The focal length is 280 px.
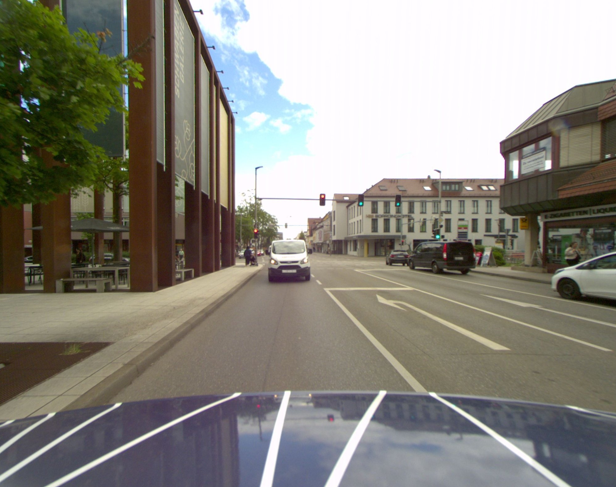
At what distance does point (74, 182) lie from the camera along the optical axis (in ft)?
12.3

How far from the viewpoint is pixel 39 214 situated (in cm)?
384

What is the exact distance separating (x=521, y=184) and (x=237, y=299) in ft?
52.6

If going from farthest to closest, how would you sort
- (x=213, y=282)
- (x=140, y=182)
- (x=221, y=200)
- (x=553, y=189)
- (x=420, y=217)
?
1. (x=420, y=217)
2. (x=221, y=200)
3. (x=553, y=189)
4. (x=213, y=282)
5. (x=140, y=182)

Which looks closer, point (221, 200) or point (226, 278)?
point (226, 278)

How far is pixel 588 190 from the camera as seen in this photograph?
12693 mm

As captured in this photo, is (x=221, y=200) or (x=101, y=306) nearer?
(x=101, y=306)

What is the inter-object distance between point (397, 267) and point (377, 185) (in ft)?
101

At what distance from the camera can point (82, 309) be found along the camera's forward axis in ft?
22.6

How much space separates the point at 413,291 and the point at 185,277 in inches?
410

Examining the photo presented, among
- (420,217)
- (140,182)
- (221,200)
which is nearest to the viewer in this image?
(140,182)

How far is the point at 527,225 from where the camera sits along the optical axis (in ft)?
55.7

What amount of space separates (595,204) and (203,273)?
19.5 meters

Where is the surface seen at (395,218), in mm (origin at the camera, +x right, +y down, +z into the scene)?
(14789, -4333, 49976)

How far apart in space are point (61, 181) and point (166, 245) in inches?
272

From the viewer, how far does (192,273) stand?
13472 millimetres

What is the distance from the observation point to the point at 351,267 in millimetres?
24255

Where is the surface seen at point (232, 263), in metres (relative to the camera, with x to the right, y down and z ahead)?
(-6.60, 1.71, 23.89)

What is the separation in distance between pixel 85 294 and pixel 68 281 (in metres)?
0.67

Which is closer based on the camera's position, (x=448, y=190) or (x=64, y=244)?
(x=64, y=244)

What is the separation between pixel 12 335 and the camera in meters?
4.76

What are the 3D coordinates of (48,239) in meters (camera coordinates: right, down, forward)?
(-8.33, -0.13, 8.44)

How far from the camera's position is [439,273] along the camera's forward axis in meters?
16.5
